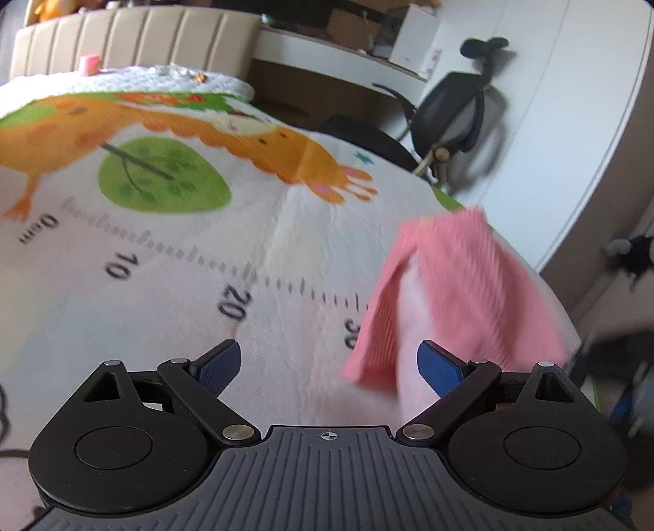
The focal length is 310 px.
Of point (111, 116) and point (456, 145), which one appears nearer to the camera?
point (111, 116)

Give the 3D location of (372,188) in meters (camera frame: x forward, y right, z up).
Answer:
(0.466, 0.064, 0.137)

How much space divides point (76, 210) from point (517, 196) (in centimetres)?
110.0

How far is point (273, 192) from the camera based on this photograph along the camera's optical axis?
0.349 metres

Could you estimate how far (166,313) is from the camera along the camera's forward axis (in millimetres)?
182

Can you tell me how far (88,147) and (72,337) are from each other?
0.761 ft

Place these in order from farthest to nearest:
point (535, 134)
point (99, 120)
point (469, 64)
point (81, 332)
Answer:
point (469, 64), point (535, 134), point (99, 120), point (81, 332)

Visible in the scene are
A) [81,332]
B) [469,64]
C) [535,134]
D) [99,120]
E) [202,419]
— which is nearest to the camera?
[202,419]

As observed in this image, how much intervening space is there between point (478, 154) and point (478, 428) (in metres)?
1.227

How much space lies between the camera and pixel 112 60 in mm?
838

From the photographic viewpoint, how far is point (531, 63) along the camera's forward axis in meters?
0.723

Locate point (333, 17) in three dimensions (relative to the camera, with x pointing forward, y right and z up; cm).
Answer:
(134.6, 1.4, 154.4)

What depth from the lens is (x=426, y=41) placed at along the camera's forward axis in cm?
126.4

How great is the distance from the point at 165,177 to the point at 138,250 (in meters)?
0.109

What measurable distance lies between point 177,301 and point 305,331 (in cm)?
9.4

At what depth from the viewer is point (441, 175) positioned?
105.2cm

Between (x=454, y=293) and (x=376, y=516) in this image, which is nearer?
(x=376, y=516)

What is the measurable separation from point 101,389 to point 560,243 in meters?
0.988

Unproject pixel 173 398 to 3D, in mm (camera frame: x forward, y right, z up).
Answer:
(76, -47, -36)

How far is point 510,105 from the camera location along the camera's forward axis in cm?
86.0

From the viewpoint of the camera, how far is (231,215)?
0.940ft

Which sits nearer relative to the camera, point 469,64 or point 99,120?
point 99,120

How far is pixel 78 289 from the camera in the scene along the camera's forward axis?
6.33 inches
